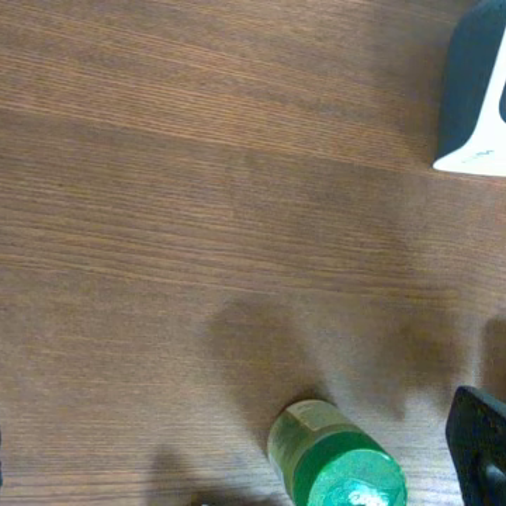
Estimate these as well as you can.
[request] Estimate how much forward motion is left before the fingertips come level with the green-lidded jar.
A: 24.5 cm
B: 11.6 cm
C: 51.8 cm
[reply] B
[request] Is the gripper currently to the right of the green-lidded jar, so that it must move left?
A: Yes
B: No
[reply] B
